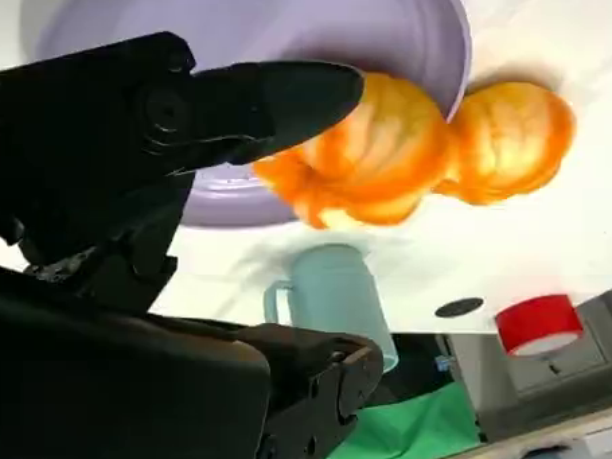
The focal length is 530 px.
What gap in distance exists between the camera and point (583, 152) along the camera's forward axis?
377mm

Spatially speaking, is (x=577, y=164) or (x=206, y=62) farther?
(x=577, y=164)

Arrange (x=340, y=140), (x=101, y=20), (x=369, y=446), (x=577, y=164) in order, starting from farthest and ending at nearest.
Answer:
(x=369, y=446) > (x=577, y=164) > (x=340, y=140) > (x=101, y=20)

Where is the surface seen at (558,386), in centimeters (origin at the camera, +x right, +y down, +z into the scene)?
(90.3, 56.5, 191.1)

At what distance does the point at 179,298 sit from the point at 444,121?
300 millimetres

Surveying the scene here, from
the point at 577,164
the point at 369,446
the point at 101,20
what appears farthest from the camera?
the point at 369,446

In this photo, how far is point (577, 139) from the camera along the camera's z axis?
1.184ft

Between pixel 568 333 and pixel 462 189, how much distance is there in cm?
41.0

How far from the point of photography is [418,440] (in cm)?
104.9

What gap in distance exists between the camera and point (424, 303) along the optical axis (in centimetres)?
59.5

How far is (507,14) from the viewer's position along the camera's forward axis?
0.255 metres

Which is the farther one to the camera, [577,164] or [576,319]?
[576,319]

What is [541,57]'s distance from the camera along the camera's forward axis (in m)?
0.286

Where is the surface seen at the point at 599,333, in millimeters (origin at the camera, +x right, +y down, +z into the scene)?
(1000, 355, 1832)

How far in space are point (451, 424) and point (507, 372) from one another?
1.156 metres

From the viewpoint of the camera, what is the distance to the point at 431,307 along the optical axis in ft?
2.012

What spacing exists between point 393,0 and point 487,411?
7.334ft

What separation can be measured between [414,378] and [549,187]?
0.760 meters

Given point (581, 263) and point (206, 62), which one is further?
point (581, 263)

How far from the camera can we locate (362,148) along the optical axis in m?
0.248

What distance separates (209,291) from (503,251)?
27.8cm

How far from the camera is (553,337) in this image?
64.3 centimetres

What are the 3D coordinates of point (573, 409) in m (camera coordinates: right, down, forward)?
(0.933, 0.632, 1.864)
